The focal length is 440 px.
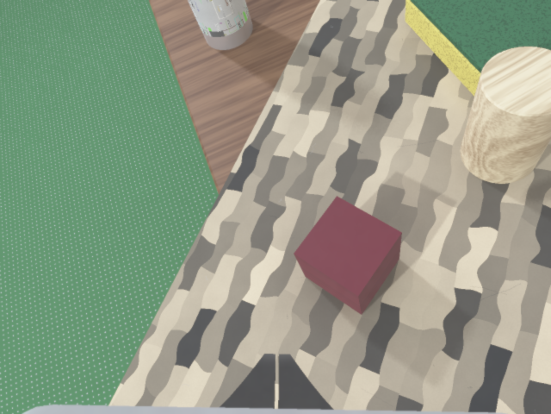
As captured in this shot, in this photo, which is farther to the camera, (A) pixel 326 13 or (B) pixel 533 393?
(A) pixel 326 13

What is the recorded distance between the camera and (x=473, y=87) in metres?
0.314

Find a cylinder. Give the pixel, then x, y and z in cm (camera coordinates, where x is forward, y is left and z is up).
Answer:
(510, 116), at (23.0, -12.2, 4.7)

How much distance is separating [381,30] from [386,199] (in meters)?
0.157

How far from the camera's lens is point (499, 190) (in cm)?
28.5

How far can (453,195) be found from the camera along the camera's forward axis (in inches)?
11.42

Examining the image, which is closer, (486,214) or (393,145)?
(486,214)

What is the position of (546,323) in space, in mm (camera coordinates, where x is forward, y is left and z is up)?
(246, -150, -64)

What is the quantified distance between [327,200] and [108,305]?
48.16 inches

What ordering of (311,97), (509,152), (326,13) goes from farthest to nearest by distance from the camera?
(326,13), (311,97), (509,152)

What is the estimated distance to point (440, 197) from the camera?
11.48 inches

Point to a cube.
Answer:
(349,254)

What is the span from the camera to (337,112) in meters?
0.339

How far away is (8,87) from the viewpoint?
6.325ft

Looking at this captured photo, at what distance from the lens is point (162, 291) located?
134.0cm

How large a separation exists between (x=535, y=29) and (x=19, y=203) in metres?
1.727

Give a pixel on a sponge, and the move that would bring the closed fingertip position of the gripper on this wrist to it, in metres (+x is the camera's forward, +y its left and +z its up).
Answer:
(478, 30), offset (0.172, -0.140, 0.170)

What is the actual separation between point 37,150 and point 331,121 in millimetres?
1693

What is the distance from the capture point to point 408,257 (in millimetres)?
278

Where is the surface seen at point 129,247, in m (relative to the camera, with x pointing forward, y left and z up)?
(1.434, 0.472, -0.130)
